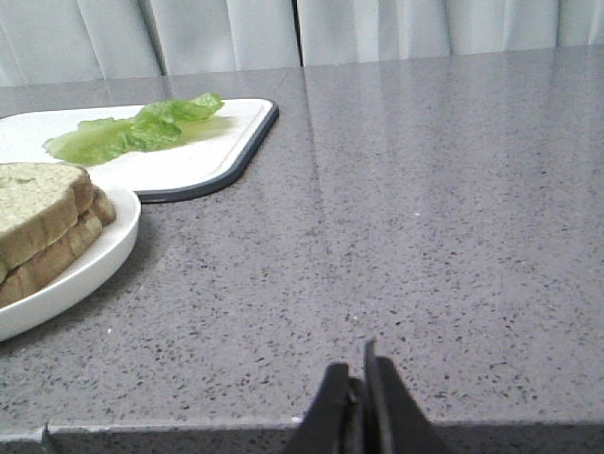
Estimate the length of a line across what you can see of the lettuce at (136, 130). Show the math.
Actual size: about 13.8 cm
Endpoints: (49, 152), (215, 111)
Size in pixels = sqrt((215 - 49)^2 + (152 - 111)^2) = 171 px
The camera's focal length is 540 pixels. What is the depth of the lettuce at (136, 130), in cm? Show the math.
Depth = focal length * actual size / size in pixels = 540 * 13.8 / 171 = 43.6 cm
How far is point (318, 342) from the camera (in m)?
0.236
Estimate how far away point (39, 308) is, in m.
0.248
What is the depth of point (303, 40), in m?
0.733
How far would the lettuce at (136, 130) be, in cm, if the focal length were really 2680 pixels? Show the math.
Depth = focal length * actual size / size in pixels = 2680 * 13.8 / 171 = 216.3 cm
